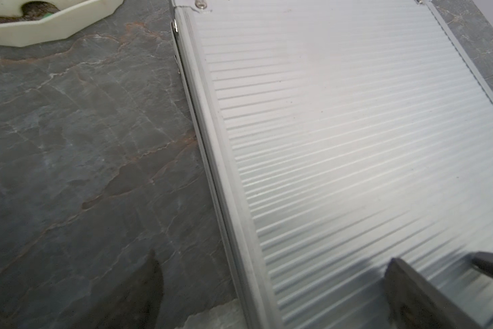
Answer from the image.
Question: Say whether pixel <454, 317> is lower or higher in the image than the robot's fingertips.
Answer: lower

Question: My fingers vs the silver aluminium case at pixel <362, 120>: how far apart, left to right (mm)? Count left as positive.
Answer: -52

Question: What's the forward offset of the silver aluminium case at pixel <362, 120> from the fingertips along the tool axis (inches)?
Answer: 2.1

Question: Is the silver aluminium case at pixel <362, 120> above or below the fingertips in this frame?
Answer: above

